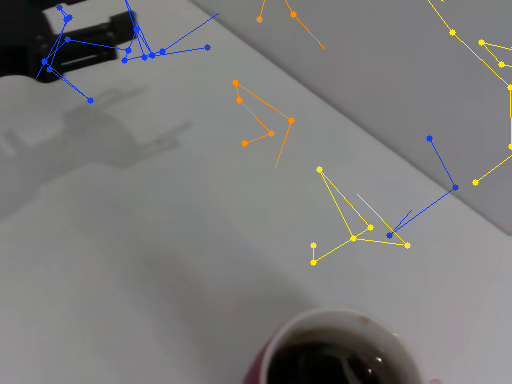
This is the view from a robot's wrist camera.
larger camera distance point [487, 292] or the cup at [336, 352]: point [487, 292]
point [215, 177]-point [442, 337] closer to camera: point [442, 337]
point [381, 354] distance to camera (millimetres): 247
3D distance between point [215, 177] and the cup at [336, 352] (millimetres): 197
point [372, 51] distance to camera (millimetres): 407
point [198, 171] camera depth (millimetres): 409
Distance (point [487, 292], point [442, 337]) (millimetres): 58
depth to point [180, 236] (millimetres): 364
